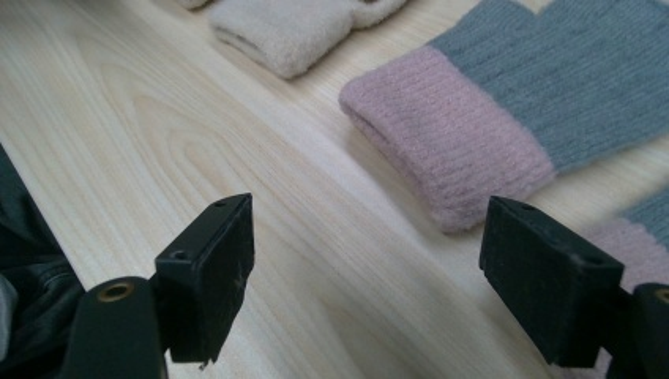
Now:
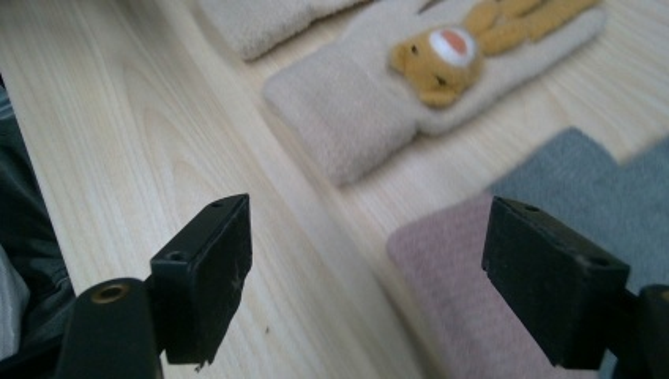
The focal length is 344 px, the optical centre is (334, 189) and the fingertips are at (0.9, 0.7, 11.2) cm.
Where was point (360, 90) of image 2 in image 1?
out of view
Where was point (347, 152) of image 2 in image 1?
[292, 40]
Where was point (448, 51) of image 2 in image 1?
out of view
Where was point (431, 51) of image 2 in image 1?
out of view
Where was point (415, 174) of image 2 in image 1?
[361, 61]
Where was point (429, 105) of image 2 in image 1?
out of view
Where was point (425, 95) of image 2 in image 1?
out of view
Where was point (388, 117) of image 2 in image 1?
[325, 10]
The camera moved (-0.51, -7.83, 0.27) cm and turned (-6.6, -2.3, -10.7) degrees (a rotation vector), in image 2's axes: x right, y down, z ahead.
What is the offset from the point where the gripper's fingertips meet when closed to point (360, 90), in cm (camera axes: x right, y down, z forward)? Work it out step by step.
Same point in image 1: out of view, so can't triangulate
Estimated depth ≈ 17.8 cm
Right of the camera = (x − centre x) × depth ÷ focal length = (360 − 334) × 17.8 ÷ 344 = 1.3 cm
Down from the camera = (y − centre y) × depth ÷ focal length = (90 − 189) × 17.8 ÷ 344 = -5.1 cm
From the fingertips = (right, down, depth) − fingertips = (1.3, -5.1, 17.8) − (0.9, 0.7, 11.2) = (0.4, -5.8, 6.6) cm
Between the fingers? no
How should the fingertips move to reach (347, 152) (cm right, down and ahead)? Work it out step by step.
Same point in image 1: (292, 40)
Lens distortion: small
Without the rotation = (292, 40) rotated by (6.6, 2.3, 10.7) degrees = (338, -13)
Disparity in y = -13 − 152 = -165 px
Pixels from centre = -13 − 189 = -202 px
Depth = (focal length × move down − pixels from centre × move ahead) ÷ disparity = (344 × (-7.83) − (-202) × 0.27) ÷ (-165) = (-2693.52 − (-54.54)) ÷ (-165) = -2638.98 ÷ (-165) = 16.0 cm
Right of the camera = (x − centre x) × depth ÷ focal length = (347 − 334) × 16.0 ÷ 344 = 0.6 cm
Down from the camera = (y − centre y) × depth ÷ focal length = (152 − 189) × 16.0 ÷ 344 = -1.7 cm
From the fingertips = (right, down, depth) − fingertips = (0.6, -1.7, 16.0) − (0.9, 0.7, 11.2) = (-0.3, -2.4, 4.8) cm
Between the fingers? no
